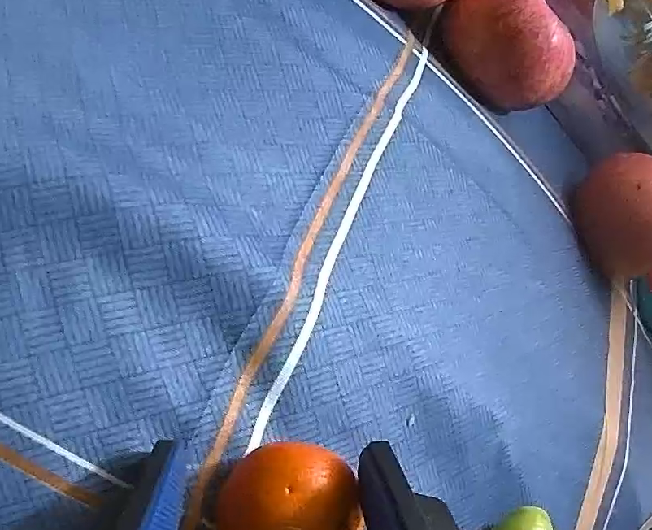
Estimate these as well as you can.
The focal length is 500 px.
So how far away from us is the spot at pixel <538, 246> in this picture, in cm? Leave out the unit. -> 24.3
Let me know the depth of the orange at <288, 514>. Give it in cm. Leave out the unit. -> 10.1
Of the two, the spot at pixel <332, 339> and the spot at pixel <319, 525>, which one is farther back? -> spot at pixel <332, 339>
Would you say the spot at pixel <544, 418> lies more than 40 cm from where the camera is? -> nope
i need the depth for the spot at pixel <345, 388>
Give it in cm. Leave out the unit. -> 15.3
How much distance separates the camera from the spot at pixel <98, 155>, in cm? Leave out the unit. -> 12.7
